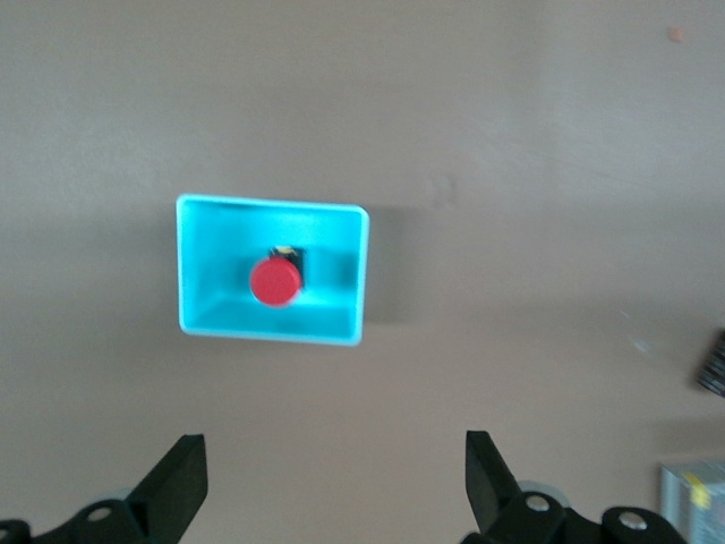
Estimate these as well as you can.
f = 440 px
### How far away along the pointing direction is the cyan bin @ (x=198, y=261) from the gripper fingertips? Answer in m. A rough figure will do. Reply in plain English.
Projected onto the approach axis, the distance from the fingertips to the cyan bin @ (x=198, y=261) comes to 0.20 m.

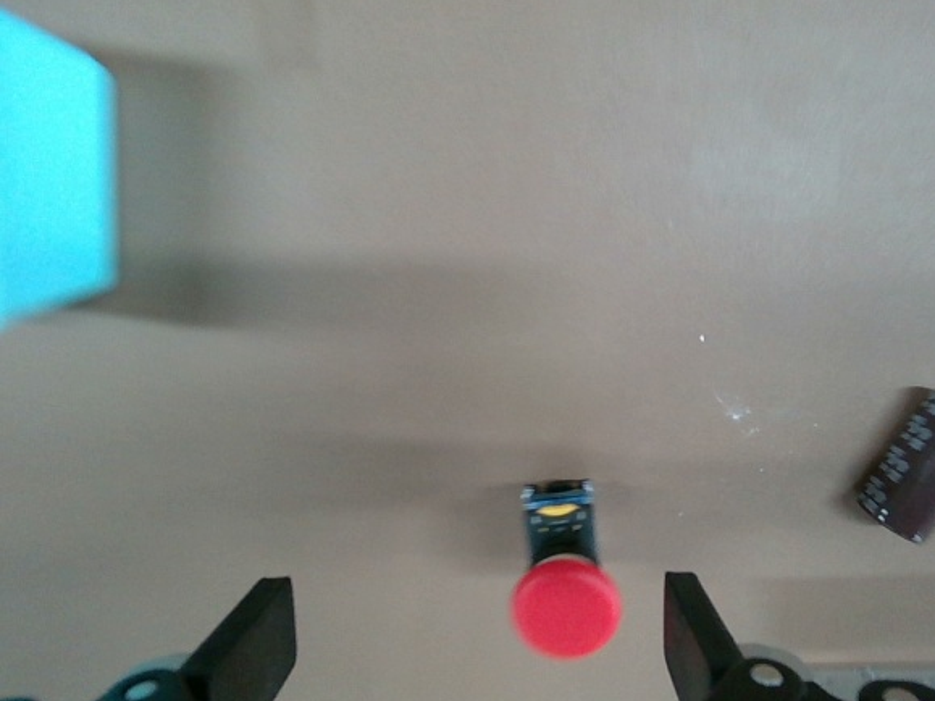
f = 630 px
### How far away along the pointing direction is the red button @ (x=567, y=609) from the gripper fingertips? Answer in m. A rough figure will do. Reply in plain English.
Projected onto the approach axis, the distance from the fingertips to the red button @ (x=567, y=609) comes to 0.05 m.

